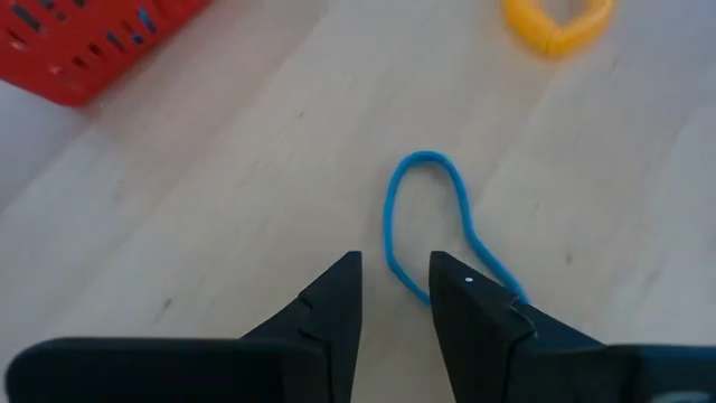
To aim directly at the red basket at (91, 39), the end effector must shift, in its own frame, up.
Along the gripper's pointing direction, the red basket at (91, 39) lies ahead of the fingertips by 3.9 cm.
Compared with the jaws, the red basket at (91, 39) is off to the left.
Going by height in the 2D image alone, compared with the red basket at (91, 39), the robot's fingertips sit lower.
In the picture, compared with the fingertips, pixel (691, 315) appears lower.
